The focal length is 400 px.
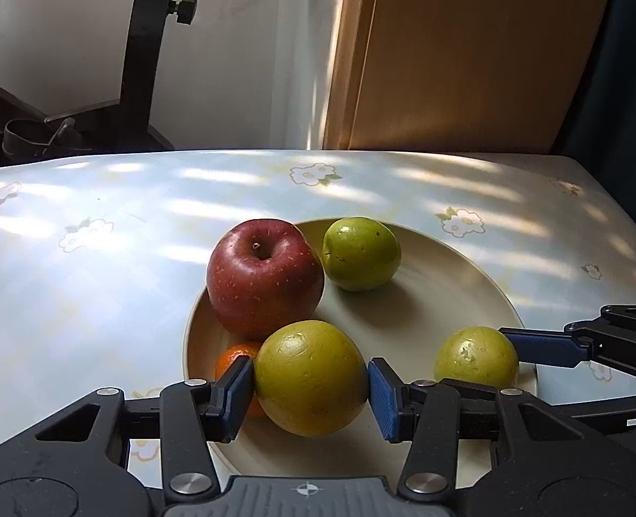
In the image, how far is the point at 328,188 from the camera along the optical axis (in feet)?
1.124

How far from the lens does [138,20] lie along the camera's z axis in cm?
52.1

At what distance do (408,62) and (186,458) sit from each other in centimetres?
40.5

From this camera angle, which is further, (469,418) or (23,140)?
(23,140)

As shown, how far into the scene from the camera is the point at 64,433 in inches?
2.80

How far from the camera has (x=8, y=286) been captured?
227 mm

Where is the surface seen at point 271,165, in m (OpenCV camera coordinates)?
(-0.043, -0.086, 0.361)

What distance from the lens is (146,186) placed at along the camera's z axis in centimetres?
32.0

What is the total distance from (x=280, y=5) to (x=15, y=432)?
35.95 inches

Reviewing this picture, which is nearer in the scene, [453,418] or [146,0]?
[453,418]

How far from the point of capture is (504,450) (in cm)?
7.1

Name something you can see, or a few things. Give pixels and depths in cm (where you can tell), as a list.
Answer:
- glossy red apple [265,278]: 18.6 cm
- smaller round green fruit [362,254]: 23.3 cm
- small orange mandarin [227,359]

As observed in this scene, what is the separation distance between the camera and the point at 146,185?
1.056 feet

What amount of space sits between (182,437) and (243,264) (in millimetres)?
120

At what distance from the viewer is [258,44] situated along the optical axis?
0.865m

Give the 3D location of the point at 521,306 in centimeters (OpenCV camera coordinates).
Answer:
(15.3, 3.5, 27.2)

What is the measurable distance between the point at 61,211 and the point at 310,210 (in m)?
0.213

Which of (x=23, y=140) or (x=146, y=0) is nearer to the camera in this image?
(x=23, y=140)
